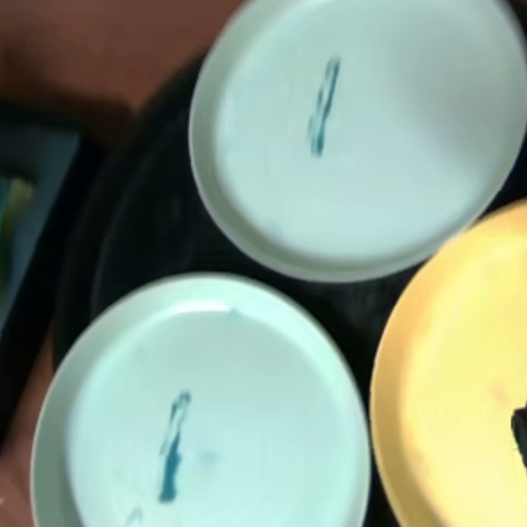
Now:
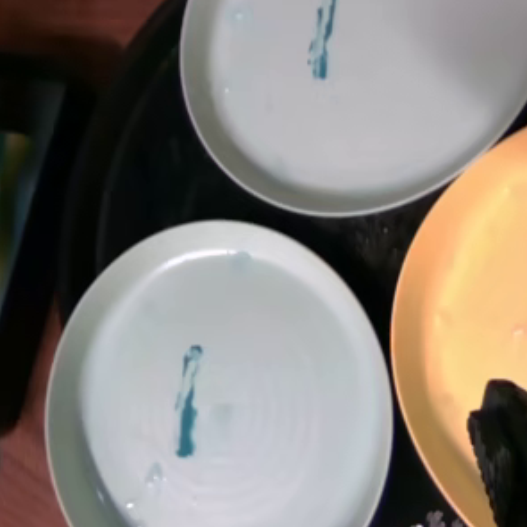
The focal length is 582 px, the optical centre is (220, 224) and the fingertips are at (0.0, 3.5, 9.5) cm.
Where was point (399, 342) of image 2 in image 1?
[379, 398]
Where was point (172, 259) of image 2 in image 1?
[167, 309]
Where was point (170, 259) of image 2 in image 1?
[165, 309]
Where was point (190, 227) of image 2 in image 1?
[187, 278]
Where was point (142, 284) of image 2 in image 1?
[136, 331]
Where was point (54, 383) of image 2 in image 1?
[43, 422]
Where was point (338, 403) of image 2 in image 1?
[318, 456]
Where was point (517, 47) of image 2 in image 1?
[494, 132]
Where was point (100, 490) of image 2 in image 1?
out of view
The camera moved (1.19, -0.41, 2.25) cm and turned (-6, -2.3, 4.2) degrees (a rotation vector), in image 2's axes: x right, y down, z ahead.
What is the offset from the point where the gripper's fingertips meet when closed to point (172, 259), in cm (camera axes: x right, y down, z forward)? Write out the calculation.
Same point in image 1: (167, 309)
Lens distortion: small
Without the rotation = (167, 309) rotated by (6, 2.3, -4.2) degrees = (195, 250)
Disparity in x = 195 − 172 = 23 px
Pixels from centre = 195 − 220 = -25 px
Depth = (focal length × move right − pixels from centre × move ahead) / disparity = (582 × 1.19 − (-25) × 2.25) / 23 = (692.58 − (-56.25)) / 23 = 748.83 / 23 = 32.6 cm
Right of the camera = (x − centre x) × depth / focal length = (172 − 220) × 32.6 / 582 = -2.7 cm
Down from the camera = (y − centre y) × depth / focal length = (259 − 224) × 32.6 / 582 = 2.0 cm
From the fingertips = (right, down, depth) − fingertips = (-2.7, 2.0, 32.6) − (0.0, 3.5, 9.5) = (-2.7, -1.5, 23.1) cm
Between the fingers? no
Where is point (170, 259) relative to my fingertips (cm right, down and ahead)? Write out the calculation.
Same point in image 1: (165, 309)
Lens distortion: small
Without the rotation = (165, 309) rotated by (6, 2.3, -4.2) degrees = (193, 250)
Disparity in x = 193 − 170 = 23 px
Pixels from centre = 193 − 220 = -27 px
Depth = (focal length × move right − pixels from centre × move ahead) / disparity = (582 × 1.19 − (-27) × 2.25) / 23 = (692.58 − (-60.75)) / 23 = 753.33 / 23 = 32.8 cm
Right of the camera = (x − centre x) × depth / focal length = (170 − 220) × 32.8 / 582 = -2.8 cm
Down from the camera = (y − centre y) × depth / focal length = (259 − 224) × 32.8 / 582 = 2.0 cm
From the fingertips = (right, down, depth) − fingertips = (-2.8, 2.0, 32.8) − (0.0, 3.5, 9.5) = (-2.8, -1.5, 23.3) cm
Between the fingers? no
